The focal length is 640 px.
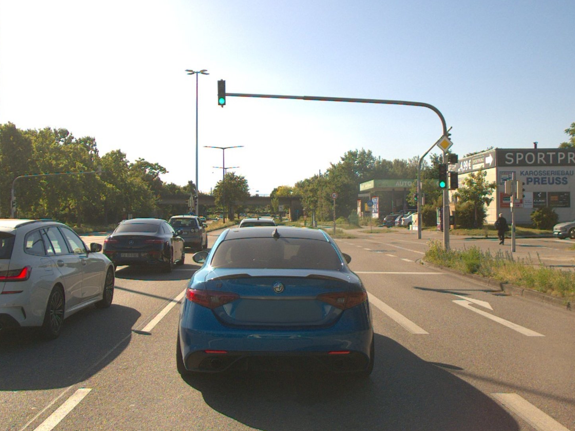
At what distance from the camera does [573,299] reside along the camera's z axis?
458 inches

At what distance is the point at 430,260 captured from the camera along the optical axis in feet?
72.1

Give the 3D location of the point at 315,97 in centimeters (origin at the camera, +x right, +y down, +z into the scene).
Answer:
(100, -396, 2245)

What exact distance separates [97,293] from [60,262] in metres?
1.79

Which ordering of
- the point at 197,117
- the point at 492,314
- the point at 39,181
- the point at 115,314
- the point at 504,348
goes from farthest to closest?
the point at 39,181, the point at 197,117, the point at 492,314, the point at 115,314, the point at 504,348

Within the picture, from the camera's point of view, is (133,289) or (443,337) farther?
(133,289)

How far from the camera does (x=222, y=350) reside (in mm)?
5257

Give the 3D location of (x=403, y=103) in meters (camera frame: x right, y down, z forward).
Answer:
(4.09, -3.79, 22.59)

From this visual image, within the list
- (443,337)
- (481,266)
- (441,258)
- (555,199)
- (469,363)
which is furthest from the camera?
(555,199)

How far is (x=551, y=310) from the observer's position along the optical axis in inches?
447

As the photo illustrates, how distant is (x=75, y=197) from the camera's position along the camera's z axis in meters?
78.9

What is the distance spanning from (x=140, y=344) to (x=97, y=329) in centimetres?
144

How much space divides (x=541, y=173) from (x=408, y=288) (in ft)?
143

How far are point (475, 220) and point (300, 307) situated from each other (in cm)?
4899

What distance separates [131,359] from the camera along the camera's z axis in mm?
6956

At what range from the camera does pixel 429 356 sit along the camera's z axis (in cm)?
725

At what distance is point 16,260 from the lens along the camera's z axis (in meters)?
7.11

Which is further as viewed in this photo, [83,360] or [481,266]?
[481,266]

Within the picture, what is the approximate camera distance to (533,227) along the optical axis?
1995 inches

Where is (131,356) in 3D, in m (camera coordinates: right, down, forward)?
(-1.71, 1.48, 7.01)

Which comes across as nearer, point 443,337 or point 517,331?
point 443,337

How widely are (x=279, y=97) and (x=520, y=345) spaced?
15654mm

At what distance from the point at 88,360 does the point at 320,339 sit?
295 centimetres
